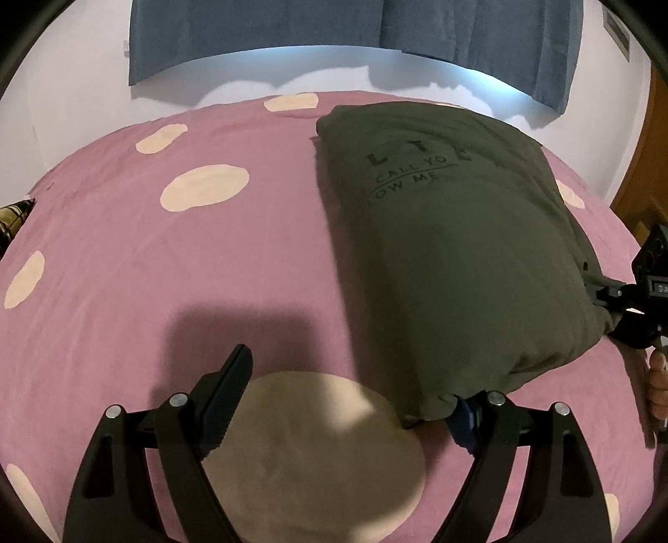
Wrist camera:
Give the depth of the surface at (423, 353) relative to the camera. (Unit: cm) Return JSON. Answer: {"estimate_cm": 8.9}
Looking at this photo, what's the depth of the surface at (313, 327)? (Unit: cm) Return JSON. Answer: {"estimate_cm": 14.1}
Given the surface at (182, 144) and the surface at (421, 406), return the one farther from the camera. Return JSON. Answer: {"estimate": "surface at (182, 144)"}
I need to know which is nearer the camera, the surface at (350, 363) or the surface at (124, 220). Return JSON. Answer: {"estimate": "surface at (350, 363)"}
